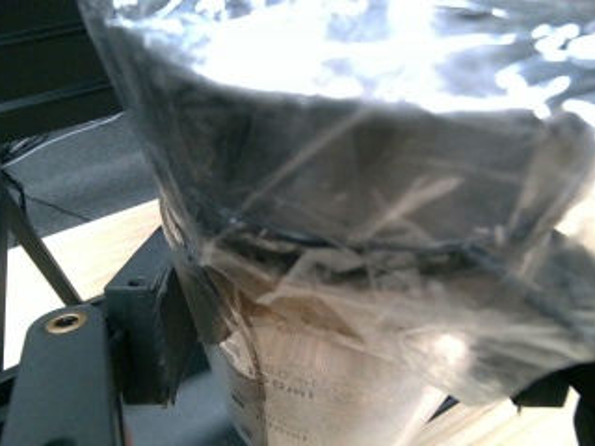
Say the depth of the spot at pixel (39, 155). 65.3 inches
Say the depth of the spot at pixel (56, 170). 62.2 inches
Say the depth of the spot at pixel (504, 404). 10.9 inches
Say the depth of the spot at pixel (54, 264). 10.4 inches
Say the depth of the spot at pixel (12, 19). 6.9 inches
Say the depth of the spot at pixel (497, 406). 10.8 inches
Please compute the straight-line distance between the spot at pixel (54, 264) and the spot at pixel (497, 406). 12.3 inches
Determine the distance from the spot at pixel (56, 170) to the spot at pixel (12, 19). 64.3 inches
